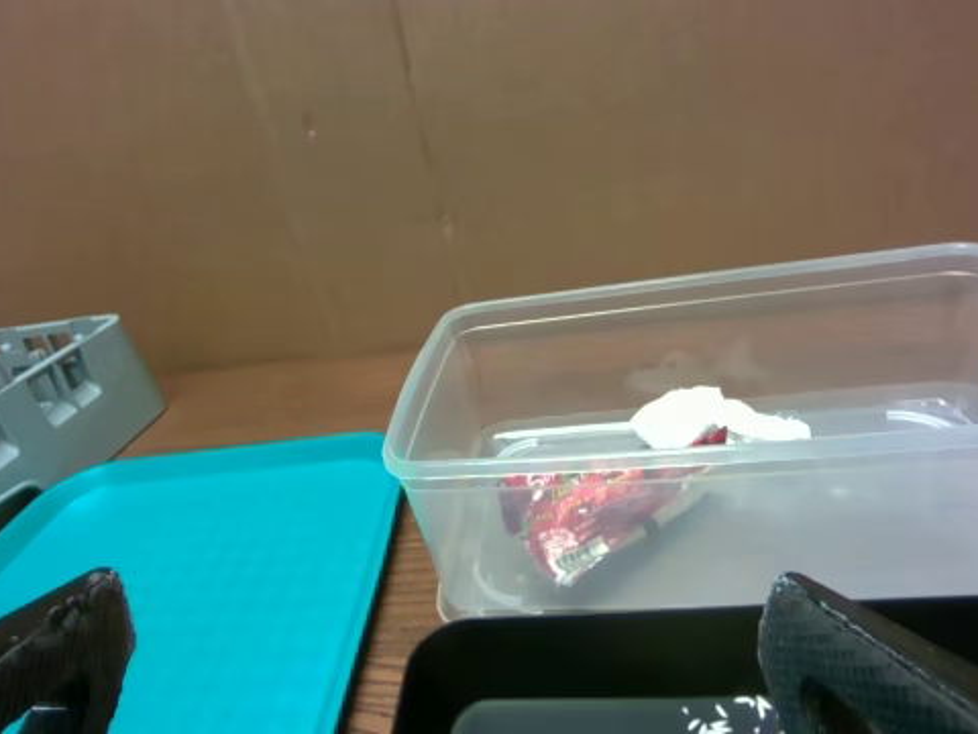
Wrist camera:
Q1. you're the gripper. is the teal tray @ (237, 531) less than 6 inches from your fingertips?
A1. no

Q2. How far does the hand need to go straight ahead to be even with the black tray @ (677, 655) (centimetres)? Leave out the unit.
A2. 12.5

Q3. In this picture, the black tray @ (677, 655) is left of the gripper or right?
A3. right

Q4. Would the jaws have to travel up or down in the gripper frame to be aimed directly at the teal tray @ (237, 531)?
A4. down

